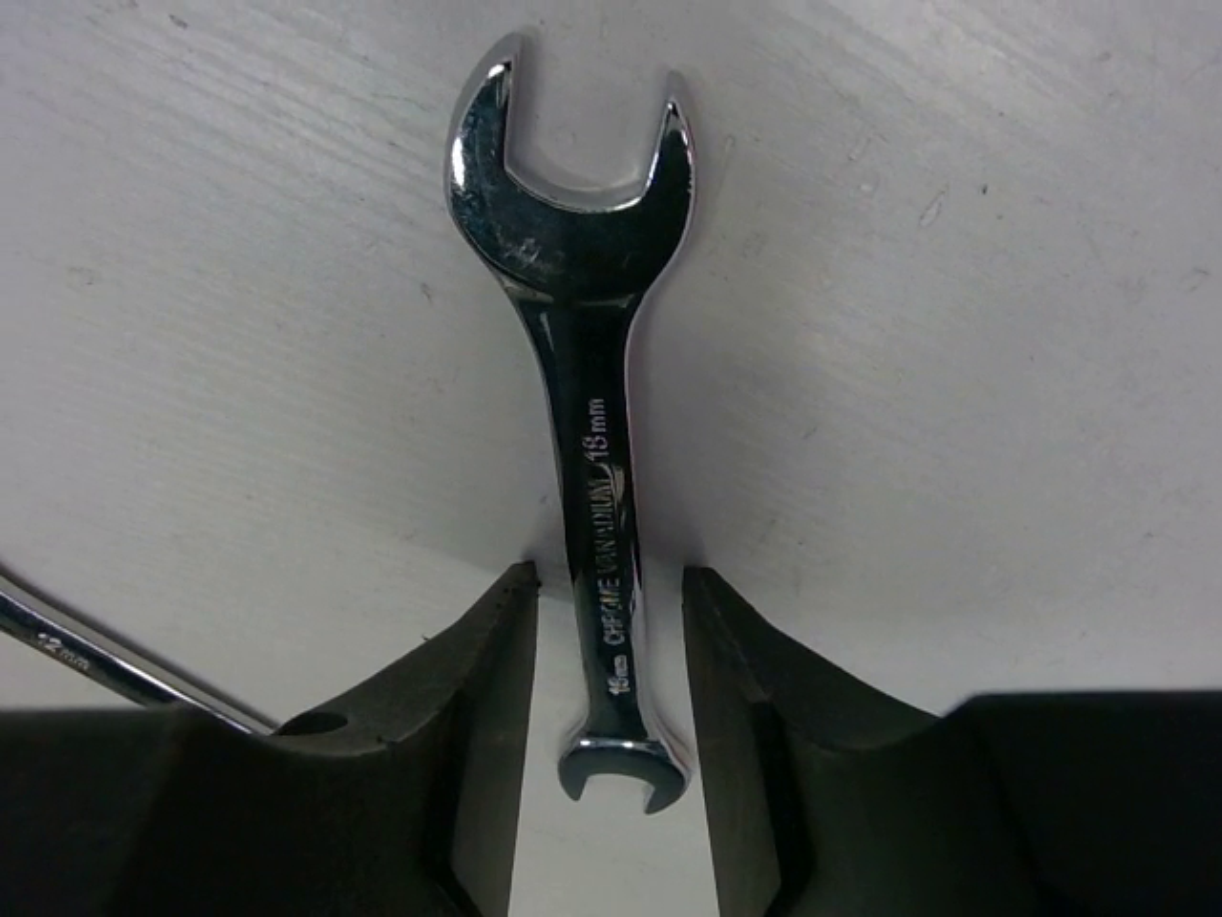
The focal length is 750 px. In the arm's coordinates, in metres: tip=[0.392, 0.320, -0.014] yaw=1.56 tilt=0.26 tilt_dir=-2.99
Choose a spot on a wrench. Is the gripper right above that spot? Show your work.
Wrench: at (575, 258)
Going straight down, the gripper lands at: (610, 581)
Gap right in the picture ≈ -0.004 m
Gap up in the picture ≈ 0.068 m
Picture right, in the arm's axes = (cos(yaw), sin(yaw)) = (cos(1.56), sin(1.56)) = (0.011, 1.000)
Picture up, in the arm's axes = (-sin(yaw), cos(yaw)) = (-1.000, 0.011)
Move = gap right × picture right + gap up × picture up = -0.004 × (0.011, 1.000) + 0.068 × (-1.000, 0.011) = (-0.068, -0.003) m
Target = tip + move = (0.392, 0.320) + (-0.068, -0.003) = (0.324, 0.317) m
Length of the move = √((-0.068)² + (-0.003)²) = 0.068 m
Lined up (within 0.02 m)? 0.068 ≥ 0.02, so no
